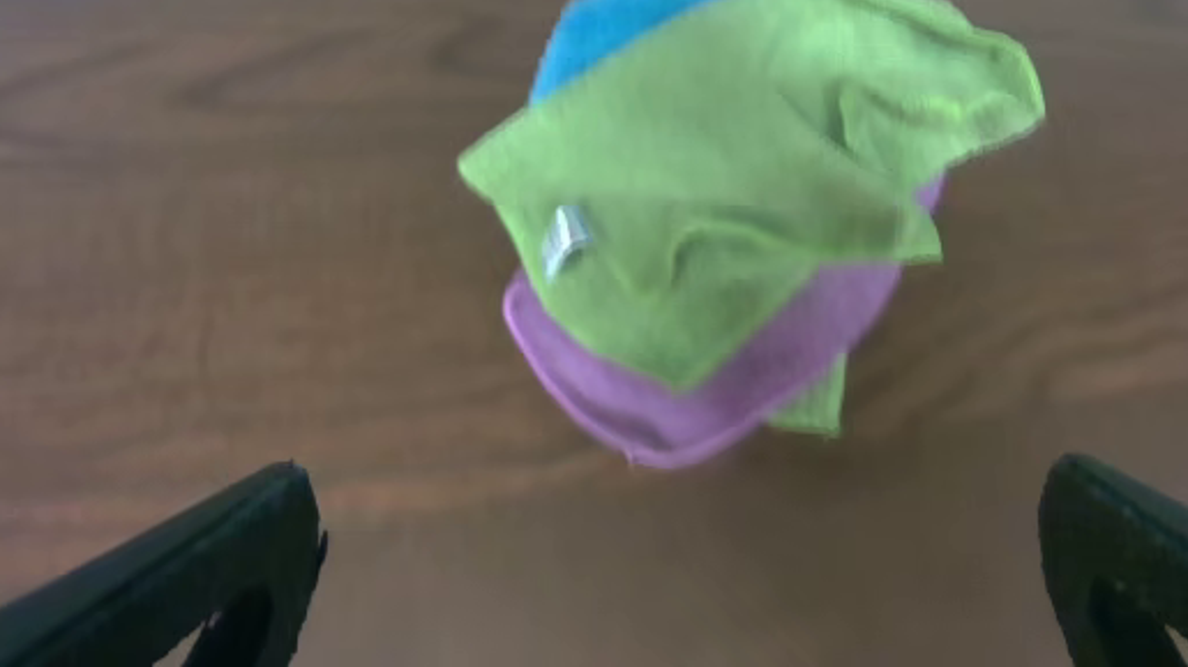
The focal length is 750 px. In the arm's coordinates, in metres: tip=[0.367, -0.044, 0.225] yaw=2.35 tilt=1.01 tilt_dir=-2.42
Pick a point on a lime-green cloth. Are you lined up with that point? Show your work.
Lime-green cloth: at (741, 146)
Going straight down, the gripper lands at: (615, 663)
Offset right in the picture: about 0.039 m
Offset up in the picture: about 0.171 m
Picture right, in the arm's axes = (cos(yaw), sin(yaw)) = (cos(2.35), sin(2.35)) = (-0.703, 0.711)
Picture up, in the arm's axes = (-sin(yaw), cos(yaw)) = (-0.711, -0.703)
Move = offset right * picture right + offset up * picture up = 0.039 * (-0.703, 0.711) + 0.171 * (-0.711, -0.703) = (-0.149, -0.092) m
Target = tip + move = (0.367, -0.044) + (-0.149, -0.092) = (0.218, -0.136) m
Distance to move = sqrt((-0.149)^2 + (-0.092)^2) = 0.175 m
Lined up (within 0.02 m)? 0.175 >= 0.02, so no
